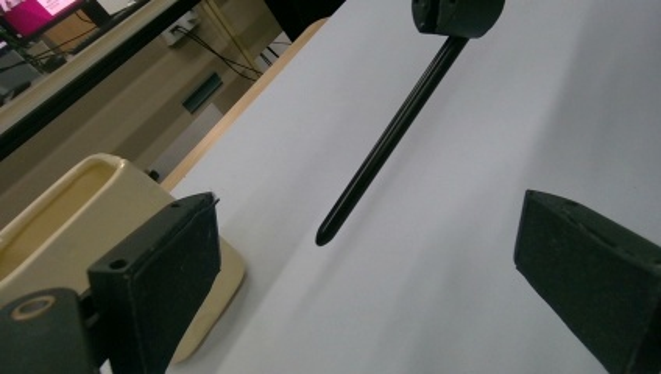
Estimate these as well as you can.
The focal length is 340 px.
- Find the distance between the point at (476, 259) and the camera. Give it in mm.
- 167 millimeters.
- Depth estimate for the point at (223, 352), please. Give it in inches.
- 8.0 inches.
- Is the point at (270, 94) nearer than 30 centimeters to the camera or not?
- No.
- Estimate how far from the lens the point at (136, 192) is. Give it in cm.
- 17.0 centimeters.
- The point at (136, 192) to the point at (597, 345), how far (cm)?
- 18.6 centimeters.
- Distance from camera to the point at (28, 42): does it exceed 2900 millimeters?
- No.
